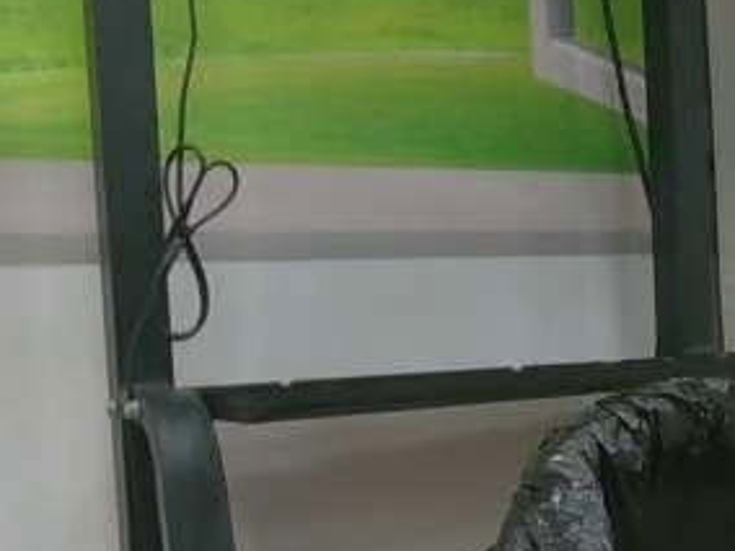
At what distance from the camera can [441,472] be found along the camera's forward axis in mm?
978

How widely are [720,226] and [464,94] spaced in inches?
12.11

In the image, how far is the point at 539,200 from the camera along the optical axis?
1.05 metres

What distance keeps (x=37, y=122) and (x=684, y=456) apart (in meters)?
0.72

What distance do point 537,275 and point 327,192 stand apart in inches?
9.24

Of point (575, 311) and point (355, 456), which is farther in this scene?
point (575, 311)

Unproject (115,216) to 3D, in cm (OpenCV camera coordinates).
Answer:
(-17.8, -4.0, 74.8)

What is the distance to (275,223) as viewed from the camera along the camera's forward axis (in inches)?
36.99

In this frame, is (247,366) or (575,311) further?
(575,311)

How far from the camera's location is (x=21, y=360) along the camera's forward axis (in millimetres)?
847

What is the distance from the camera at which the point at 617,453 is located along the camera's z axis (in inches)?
9.60

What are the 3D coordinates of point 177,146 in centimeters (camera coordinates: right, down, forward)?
(-16.0, -10.7, 90.1)

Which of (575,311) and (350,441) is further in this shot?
(575,311)

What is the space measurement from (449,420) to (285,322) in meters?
0.19

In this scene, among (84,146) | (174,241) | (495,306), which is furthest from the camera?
(495,306)

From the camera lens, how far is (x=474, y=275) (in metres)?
1.01

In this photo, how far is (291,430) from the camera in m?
0.92

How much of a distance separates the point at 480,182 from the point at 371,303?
0.555 ft

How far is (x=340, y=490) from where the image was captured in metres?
0.94

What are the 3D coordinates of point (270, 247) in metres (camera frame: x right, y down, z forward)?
(-0.086, -0.023, 0.937)

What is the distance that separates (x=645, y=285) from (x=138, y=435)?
0.60 m

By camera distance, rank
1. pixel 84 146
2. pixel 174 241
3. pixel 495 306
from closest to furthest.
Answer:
pixel 174 241 → pixel 84 146 → pixel 495 306

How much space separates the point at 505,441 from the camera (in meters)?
1.01
